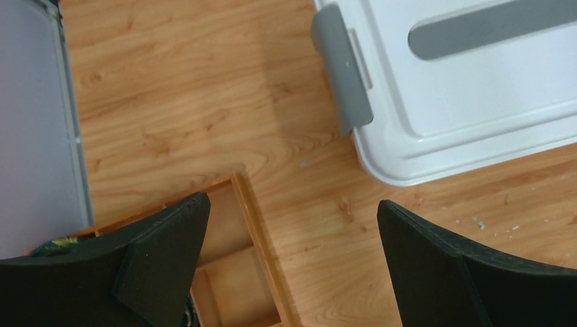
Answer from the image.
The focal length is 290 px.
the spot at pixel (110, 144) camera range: 399 mm
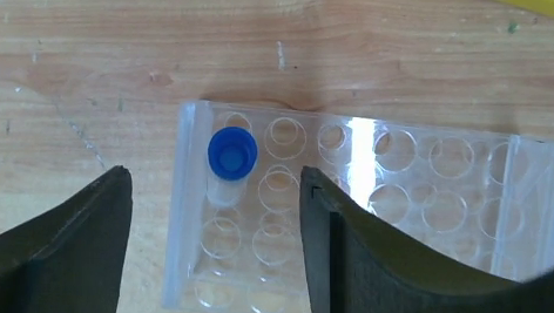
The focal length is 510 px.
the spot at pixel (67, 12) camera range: 203 mm
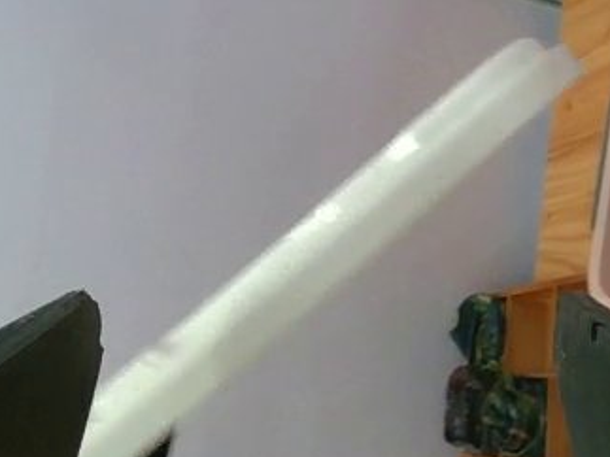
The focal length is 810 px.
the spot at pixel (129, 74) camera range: 830 mm
